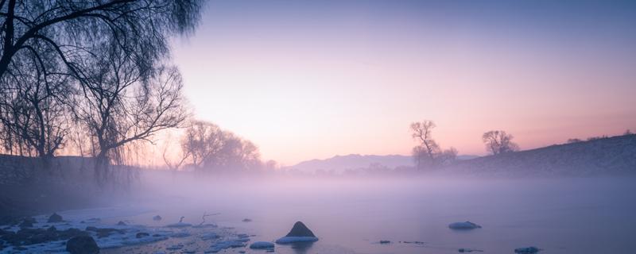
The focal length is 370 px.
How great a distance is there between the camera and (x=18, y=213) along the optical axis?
20.8 m

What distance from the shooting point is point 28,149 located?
6.83 m

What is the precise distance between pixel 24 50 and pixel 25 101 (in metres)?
0.97

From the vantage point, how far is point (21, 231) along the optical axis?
13.3 meters

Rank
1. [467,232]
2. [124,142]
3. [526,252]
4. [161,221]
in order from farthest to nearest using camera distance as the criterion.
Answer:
[161,221] > [467,232] > [526,252] > [124,142]

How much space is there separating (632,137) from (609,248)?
1411 inches

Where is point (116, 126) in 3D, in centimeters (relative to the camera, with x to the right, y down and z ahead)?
(-378, -1, 699)

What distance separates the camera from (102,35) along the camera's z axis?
6.43m

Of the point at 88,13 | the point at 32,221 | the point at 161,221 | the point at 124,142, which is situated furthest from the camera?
the point at 161,221

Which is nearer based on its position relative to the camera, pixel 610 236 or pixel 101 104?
pixel 101 104

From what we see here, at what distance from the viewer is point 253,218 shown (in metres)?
22.1

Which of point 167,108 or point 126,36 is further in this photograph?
point 167,108

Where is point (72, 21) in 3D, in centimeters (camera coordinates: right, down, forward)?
(-406, -176, 617)

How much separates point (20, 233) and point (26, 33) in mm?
10285

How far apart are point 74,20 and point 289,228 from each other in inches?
514

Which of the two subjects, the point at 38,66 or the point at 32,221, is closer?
the point at 38,66

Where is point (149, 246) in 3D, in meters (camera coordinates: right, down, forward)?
(-5.53, 3.93, 12.25)

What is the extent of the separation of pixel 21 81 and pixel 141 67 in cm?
234

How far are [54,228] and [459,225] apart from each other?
15.8 m

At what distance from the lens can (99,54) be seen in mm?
6531

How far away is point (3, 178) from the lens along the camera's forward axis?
22.9m

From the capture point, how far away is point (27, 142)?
677 centimetres

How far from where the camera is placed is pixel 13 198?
2272 centimetres
